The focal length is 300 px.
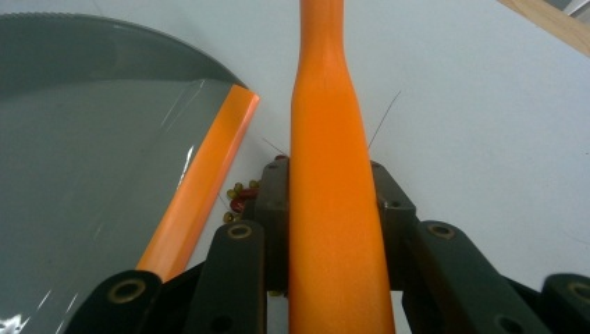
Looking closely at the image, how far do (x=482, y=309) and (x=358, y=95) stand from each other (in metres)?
0.159

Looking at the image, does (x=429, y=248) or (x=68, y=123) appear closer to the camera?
(x=429, y=248)

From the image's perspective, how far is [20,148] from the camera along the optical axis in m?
0.149

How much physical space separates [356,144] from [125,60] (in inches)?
6.41

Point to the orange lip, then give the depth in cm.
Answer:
[202, 188], 14.5 cm

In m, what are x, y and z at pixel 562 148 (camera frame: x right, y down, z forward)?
(0.169, -0.012, 0.189)

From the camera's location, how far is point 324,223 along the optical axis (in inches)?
2.94

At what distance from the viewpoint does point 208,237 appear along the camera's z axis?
137 millimetres

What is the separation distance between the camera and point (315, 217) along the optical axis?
2.98 inches

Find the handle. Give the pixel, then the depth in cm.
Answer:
(330, 209), 7.7 cm

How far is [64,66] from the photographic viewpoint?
0.175 m

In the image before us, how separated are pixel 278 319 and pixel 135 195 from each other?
90 millimetres

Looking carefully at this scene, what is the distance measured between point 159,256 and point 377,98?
15.2 centimetres

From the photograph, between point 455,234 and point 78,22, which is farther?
point 78,22

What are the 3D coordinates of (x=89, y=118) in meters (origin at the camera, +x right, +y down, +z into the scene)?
(-0.110, -0.026, 0.162)

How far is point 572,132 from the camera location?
0.197 meters

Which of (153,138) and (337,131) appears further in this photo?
(153,138)

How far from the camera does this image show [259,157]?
16.1cm

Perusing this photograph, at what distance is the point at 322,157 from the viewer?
3.39 inches
